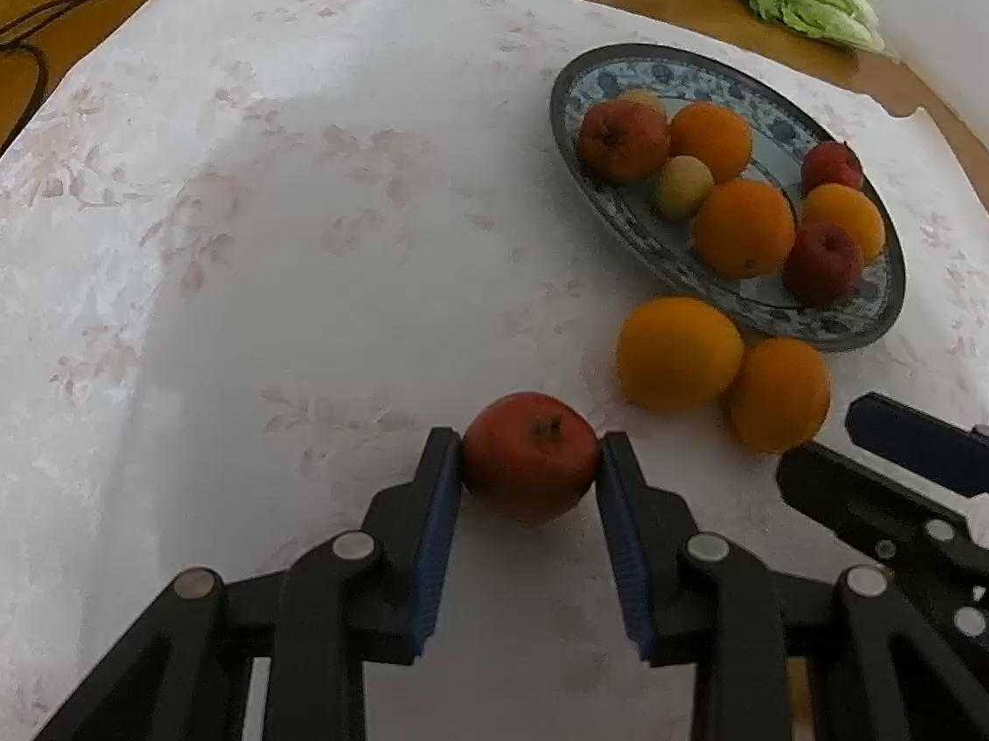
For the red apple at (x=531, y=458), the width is 2.8 centimetres.
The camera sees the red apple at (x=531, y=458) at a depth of 10.4 centimetres.
